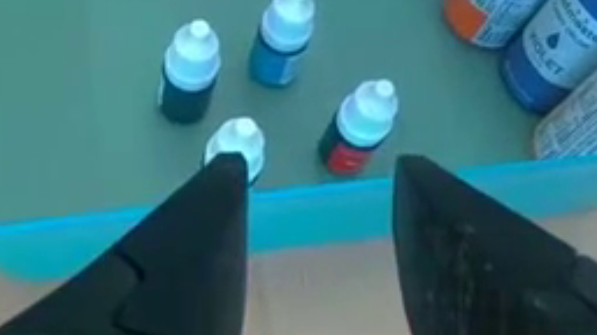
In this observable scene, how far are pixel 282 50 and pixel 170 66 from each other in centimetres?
4.2

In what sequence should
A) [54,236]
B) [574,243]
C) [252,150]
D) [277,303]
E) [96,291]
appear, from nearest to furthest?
[96,291] → [54,236] → [252,150] → [277,303] → [574,243]

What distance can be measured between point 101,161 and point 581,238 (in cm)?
17.6

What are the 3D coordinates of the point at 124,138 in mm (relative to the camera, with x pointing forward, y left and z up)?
(260, 61, 10)

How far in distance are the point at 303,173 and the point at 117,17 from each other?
0.09 meters

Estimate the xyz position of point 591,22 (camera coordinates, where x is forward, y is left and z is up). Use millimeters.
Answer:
(255, -98, 49)

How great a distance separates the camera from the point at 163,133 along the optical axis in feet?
0.87

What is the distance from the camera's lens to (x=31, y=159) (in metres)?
0.25

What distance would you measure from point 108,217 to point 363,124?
9.4 cm

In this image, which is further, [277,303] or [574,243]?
[574,243]

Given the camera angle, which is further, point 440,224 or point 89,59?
point 89,59

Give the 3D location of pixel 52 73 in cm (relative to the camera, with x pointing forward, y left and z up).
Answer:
(26.4, 8.9, 3.4)

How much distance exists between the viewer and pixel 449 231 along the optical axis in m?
0.09

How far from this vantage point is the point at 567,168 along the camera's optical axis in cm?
22.0

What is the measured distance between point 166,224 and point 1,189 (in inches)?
7.22

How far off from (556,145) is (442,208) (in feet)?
0.68

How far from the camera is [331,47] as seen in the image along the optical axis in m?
0.30

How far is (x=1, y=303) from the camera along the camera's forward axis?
0.23 metres

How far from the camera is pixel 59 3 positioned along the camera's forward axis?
277mm

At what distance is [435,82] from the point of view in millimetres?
301

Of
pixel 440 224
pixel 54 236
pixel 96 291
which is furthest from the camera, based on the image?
pixel 54 236

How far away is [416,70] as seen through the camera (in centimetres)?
30.1

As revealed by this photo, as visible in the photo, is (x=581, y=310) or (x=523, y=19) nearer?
(x=581, y=310)
